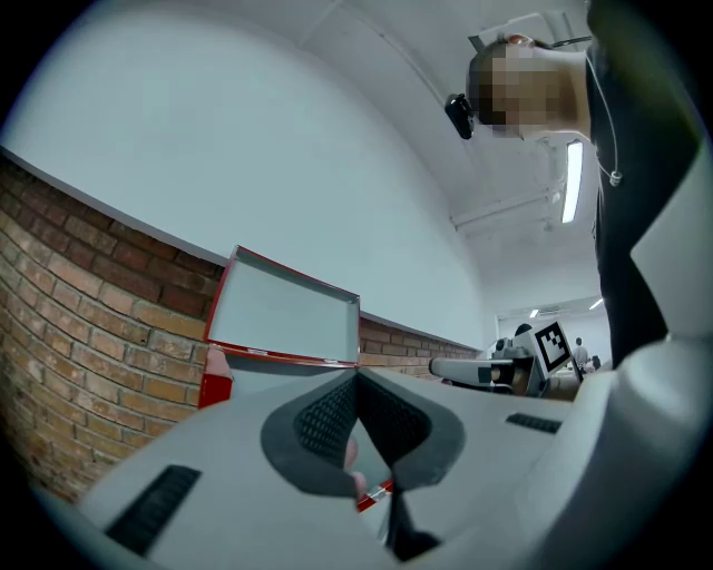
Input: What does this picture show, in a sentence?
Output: It shows a wide-angle view from a gripper facing an open box with red edges, with a person standing at the right.
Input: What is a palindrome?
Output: A palindrome is a word or phrase that reads the same forwards and backwards, such as "level".
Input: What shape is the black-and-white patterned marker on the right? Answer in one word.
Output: Square
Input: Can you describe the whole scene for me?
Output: A gripper with dark, textured jaws is in the foreground, with an open red-edged box behind it near a brick and white wall. On the right, a person in dark clothing with a blurred face stands close by, and another device carrying a black-and-white square marker is visible. The room has a white ceiling with bright strip lights.
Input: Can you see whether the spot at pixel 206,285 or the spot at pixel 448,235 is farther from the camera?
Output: The spot at pixel 448,235 is more distant.
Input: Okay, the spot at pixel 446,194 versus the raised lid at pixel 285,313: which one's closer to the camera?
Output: That's the raised lid at pixel 285,313.
